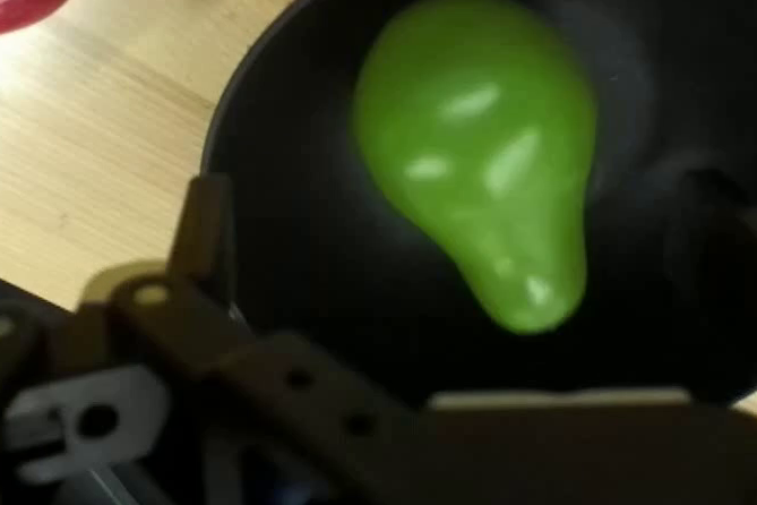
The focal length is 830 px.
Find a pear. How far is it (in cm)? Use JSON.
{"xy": [474, 102], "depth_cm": 20.1}
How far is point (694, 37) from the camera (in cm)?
23.0
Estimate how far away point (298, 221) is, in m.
0.258
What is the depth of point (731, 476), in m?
0.083
